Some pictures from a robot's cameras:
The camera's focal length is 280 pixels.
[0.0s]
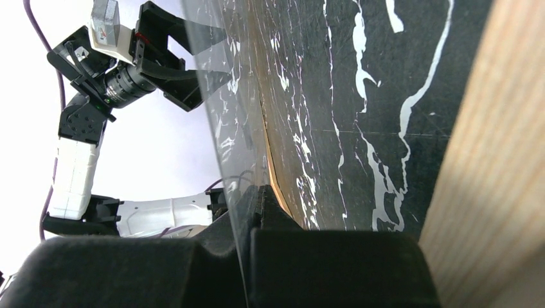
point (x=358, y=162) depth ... 5 inches
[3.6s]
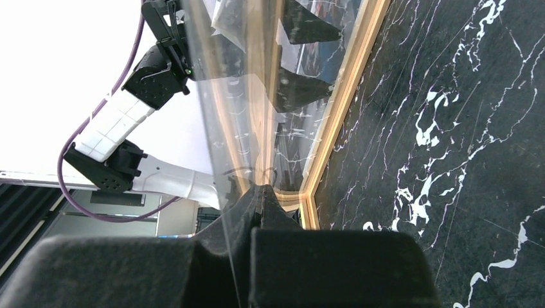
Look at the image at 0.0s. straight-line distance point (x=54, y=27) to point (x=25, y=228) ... 26 inches
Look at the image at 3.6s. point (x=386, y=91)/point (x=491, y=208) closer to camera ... point (x=491, y=208)
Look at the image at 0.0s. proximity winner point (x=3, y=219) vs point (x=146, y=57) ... point (x=146, y=57)
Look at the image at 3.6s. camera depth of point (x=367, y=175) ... 11 inches
